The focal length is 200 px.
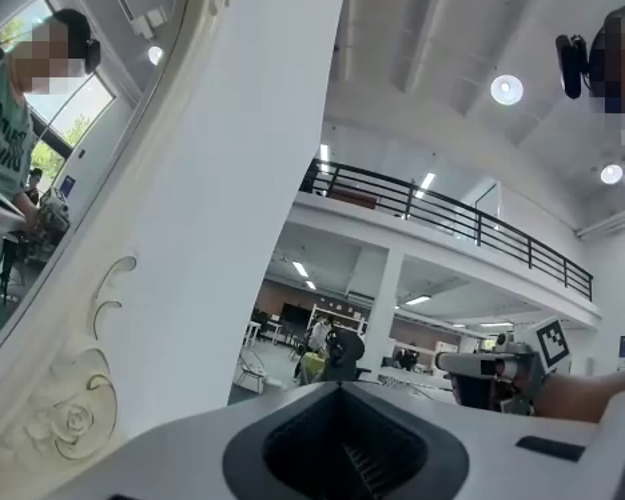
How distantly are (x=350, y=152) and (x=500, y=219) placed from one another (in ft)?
13.480

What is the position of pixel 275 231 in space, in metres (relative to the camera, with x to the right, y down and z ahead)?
(-0.151, -0.078, 0.846)

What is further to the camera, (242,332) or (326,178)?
(326,178)

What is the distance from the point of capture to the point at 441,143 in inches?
137.70

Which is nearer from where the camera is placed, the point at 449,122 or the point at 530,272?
the point at 530,272

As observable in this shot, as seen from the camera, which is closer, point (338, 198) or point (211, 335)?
point (211, 335)

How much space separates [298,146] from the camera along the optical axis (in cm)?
77.8

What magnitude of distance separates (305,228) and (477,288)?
3167mm

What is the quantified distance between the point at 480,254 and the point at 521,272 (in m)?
0.920

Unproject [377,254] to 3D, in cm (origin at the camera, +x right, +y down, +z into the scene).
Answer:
(101.0, 4.8, 306.5)

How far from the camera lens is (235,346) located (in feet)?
2.262

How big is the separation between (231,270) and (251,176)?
0.837 feet

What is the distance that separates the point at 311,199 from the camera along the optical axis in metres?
2.820

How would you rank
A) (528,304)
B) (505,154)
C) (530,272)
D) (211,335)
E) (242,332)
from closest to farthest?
(211,335)
(242,332)
(530,272)
(528,304)
(505,154)

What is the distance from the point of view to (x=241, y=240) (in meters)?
0.574

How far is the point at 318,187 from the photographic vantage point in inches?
133.43

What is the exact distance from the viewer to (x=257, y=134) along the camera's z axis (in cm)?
47.6

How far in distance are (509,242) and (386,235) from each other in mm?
2611

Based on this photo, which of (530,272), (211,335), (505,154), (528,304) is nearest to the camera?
(211,335)

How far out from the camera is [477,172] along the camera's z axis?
385.8 cm

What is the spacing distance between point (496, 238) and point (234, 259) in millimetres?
4022

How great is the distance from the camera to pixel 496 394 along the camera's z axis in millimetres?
160

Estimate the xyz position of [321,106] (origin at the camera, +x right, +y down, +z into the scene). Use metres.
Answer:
(0.021, -0.675, 0.869)
